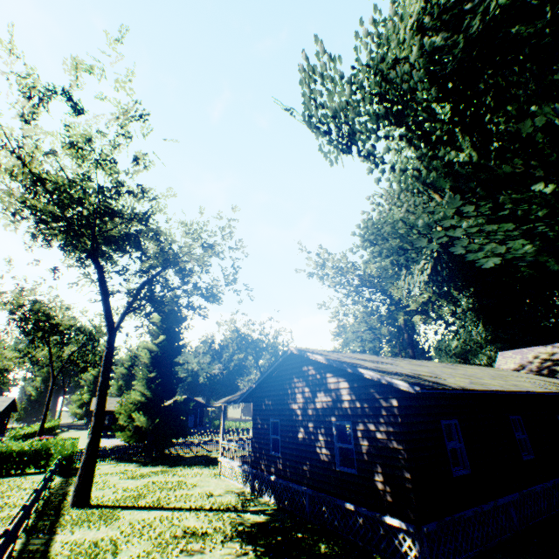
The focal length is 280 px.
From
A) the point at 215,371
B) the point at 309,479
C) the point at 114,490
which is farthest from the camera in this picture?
the point at 215,371

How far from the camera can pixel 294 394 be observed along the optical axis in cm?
1335

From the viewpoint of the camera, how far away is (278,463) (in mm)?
13367

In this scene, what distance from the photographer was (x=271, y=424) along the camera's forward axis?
47.9 feet

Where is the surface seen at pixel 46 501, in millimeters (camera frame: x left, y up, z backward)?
(11575, -11054, -13898)

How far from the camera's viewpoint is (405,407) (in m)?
8.88

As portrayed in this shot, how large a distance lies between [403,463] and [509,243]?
25.8ft

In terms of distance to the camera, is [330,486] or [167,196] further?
[167,196]

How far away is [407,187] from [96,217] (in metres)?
16.1

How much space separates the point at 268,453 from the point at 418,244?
12.4m

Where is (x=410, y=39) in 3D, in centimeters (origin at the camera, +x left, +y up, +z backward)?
(-308, 566, -660)

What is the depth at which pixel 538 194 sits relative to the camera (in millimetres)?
8680

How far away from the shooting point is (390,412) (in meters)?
8.85

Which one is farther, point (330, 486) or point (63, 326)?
point (63, 326)

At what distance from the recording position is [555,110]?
668cm

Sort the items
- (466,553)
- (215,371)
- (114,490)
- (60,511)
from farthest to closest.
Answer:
(215,371), (114,490), (60,511), (466,553)

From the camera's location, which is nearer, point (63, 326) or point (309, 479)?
point (309, 479)

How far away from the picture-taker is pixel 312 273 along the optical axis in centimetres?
3719

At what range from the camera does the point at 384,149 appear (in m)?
11.3

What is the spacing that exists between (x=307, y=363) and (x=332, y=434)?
123 inches

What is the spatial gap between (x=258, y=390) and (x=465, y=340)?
74.6 meters

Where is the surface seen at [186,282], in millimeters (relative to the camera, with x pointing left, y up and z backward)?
(7077, -233, -21266)

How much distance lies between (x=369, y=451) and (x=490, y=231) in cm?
1043
